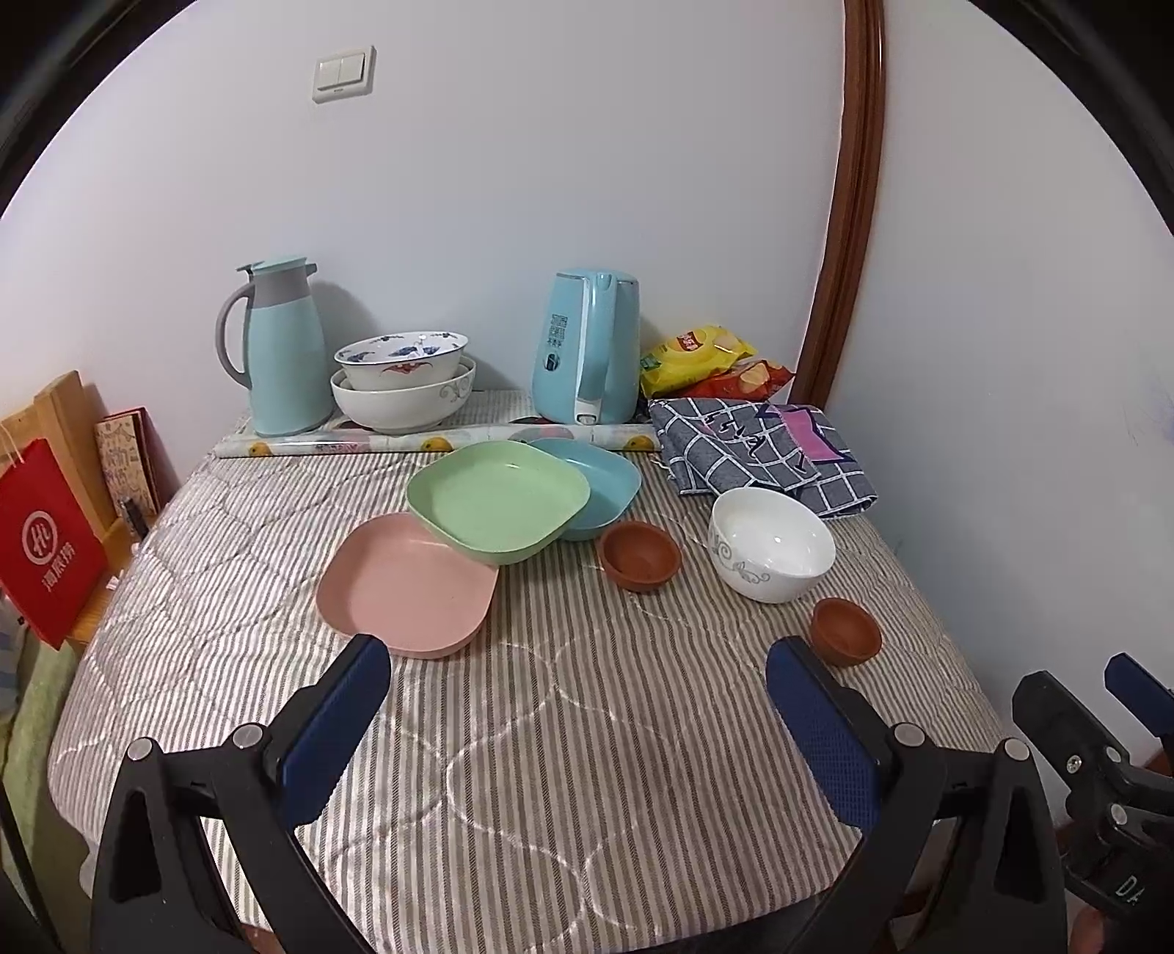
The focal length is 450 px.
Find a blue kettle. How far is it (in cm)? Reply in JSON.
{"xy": [587, 347], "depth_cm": 47.2}
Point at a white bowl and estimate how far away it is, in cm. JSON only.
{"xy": [771, 543], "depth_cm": 41.4}
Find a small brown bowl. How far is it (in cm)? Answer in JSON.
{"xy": [640, 555], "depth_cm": 40.4}
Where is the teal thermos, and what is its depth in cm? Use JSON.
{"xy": [281, 347], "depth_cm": 46.0}
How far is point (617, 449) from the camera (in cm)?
55.5
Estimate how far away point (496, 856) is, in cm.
20.4
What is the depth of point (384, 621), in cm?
32.6
